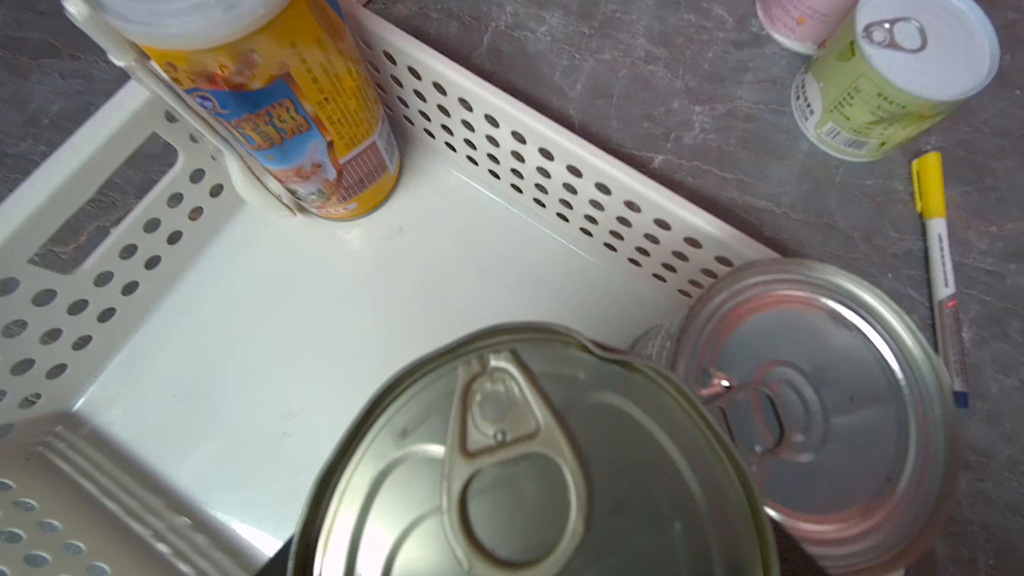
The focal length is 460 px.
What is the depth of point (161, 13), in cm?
13.2
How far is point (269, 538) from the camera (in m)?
0.220
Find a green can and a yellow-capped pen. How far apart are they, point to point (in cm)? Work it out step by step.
Green can: at (909, 56), depth ≈ 24.1 cm
Yellow-capped pen: at (927, 168), depth ≈ 28.0 cm
Gap in the image plane ≈ 6.4 cm
Depth gap = 28.0 - 24.1 = 3.9 cm
Total distance = √(gap in the image plane² + depth gap²) = √(6.4² + 3.9²) = 7.5 cm
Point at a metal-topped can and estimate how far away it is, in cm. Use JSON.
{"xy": [813, 370], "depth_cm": 14.3}
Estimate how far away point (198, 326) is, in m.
0.245
